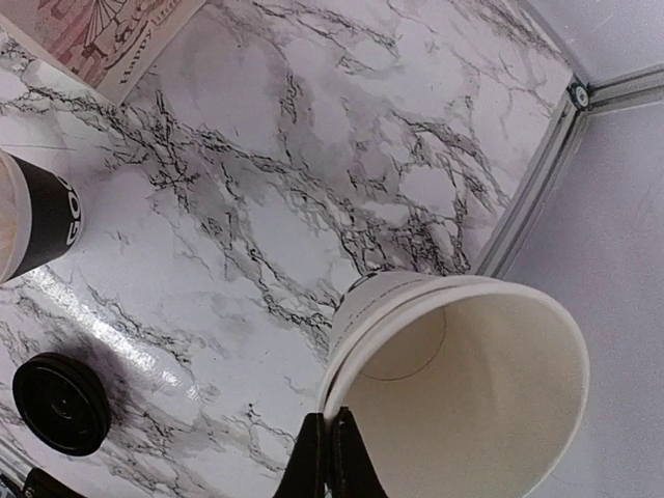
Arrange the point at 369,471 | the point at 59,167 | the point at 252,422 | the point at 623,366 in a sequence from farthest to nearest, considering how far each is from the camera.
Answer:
1. the point at 252,422
2. the point at 59,167
3. the point at 623,366
4. the point at 369,471

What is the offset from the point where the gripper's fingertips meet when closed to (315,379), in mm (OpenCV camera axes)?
(-7, 57, 189)

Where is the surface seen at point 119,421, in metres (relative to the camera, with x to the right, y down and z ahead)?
(-0.176, 0.151, 0.250)

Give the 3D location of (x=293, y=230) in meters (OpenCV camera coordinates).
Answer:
(-0.023, -0.012, 0.269)

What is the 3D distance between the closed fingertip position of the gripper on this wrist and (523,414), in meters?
0.09

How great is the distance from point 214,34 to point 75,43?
0.13 meters

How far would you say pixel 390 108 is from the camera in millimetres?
277

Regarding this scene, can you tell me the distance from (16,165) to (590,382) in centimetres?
40.6

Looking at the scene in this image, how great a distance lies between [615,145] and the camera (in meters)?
0.31

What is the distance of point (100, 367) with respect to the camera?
24.4cm

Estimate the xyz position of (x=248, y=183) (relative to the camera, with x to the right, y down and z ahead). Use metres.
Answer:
(-0.056, -0.047, 0.259)

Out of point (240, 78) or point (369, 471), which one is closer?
point (369, 471)

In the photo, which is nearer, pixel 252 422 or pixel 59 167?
pixel 59 167

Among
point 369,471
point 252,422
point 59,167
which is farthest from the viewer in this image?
point 252,422

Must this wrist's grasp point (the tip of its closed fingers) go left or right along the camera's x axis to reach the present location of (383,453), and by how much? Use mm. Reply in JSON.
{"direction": "right", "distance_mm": 24}

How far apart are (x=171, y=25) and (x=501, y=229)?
33.5 centimetres

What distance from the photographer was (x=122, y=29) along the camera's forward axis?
172 mm

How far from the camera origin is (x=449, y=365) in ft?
0.55

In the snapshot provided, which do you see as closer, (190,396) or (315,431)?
(315,431)

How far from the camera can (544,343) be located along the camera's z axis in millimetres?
109

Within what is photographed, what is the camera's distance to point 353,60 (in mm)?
267

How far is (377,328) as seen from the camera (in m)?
0.09

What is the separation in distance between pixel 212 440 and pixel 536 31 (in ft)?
1.75

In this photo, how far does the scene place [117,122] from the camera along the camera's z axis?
0.23 m

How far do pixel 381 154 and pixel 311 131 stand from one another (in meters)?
0.06

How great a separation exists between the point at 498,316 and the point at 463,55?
269 millimetres

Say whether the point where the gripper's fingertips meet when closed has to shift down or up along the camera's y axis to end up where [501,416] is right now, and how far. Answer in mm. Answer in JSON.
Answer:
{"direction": "down", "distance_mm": 20}
